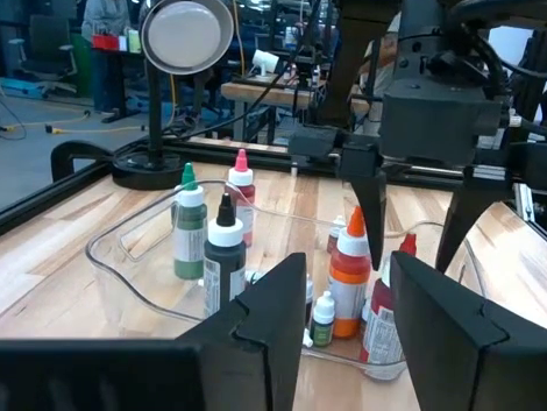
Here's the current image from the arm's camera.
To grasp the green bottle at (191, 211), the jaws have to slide left.
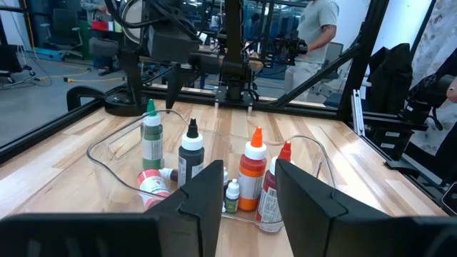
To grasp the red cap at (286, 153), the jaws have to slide right.
